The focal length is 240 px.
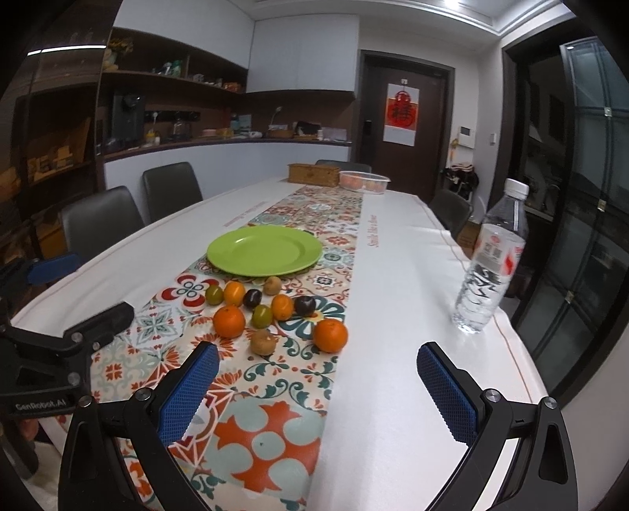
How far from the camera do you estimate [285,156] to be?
203.6cm

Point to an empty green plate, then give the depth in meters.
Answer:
(264, 250), 0.467 meters

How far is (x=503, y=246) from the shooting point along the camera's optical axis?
9.04 inches

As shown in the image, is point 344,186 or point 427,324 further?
point 344,186

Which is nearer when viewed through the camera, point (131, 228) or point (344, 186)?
point (131, 228)

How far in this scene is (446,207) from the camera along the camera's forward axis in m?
0.83

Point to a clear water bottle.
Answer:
(490, 258)

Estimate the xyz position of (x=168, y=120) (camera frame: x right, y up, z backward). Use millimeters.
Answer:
(-1139, 1141, -1316)

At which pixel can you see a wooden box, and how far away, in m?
[313,174], 1.158 m

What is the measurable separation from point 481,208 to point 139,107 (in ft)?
8.92

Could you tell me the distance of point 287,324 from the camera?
0.30m

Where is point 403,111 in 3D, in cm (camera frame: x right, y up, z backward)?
(87.5, 163.9, -200.2)

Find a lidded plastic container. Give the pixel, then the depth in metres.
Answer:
(364, 182), 1.086 metres

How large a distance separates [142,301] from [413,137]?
2631 millimetres

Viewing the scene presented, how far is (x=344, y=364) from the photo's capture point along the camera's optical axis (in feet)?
0.82

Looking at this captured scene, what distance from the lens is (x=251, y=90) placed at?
5.709 ft

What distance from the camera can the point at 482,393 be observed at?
0.06 metres

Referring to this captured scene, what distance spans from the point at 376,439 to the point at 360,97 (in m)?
2.58

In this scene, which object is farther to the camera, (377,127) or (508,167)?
(377,127)

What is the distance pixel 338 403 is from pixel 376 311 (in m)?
0.16

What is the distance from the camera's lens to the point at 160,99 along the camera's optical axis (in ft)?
3.81
